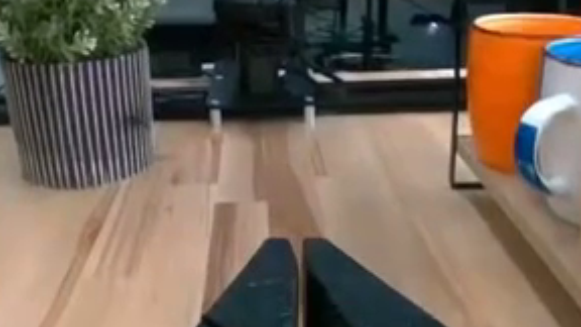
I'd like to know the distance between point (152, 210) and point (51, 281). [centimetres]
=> About 11.7 centimetres, straight-line.
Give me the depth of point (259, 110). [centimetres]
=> Looks like 74.4 centimetres.
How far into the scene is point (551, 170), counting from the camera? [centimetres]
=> It's roughly 38.8 centimetres from the lens.
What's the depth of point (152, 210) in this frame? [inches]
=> Somewhere near 21.1 inches.
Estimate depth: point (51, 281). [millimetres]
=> 438 millimetres.
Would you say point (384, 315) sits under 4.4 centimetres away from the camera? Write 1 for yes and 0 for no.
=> 0
